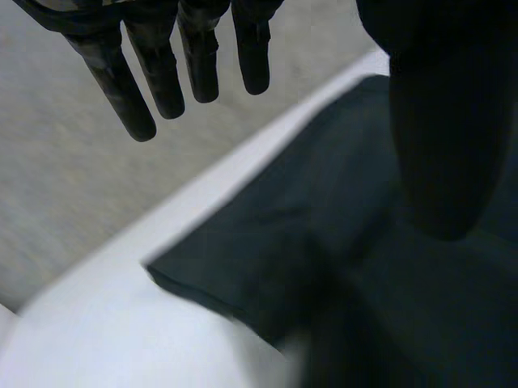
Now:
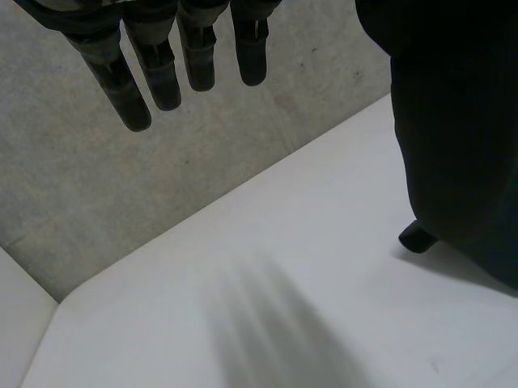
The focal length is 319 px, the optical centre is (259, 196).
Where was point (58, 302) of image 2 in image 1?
[15, 313]
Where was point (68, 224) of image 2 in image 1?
[19, 236]
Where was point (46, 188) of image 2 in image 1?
out of view
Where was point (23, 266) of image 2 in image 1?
out of view
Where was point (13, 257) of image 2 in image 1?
out of view
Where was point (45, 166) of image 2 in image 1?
out of view
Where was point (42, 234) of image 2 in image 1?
out of view
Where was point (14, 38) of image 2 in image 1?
out of view
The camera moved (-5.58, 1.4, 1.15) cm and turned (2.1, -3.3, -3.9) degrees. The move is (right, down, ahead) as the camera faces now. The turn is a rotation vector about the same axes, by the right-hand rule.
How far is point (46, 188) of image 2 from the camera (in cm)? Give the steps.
Same point in image 1: out of view, so can't triangulate
Estimated depth ≈ 56.7 cm
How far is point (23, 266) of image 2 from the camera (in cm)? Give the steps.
Same point in image 1: out of view, so can't triangulate
Estimated depth ≈ 58.5 cm
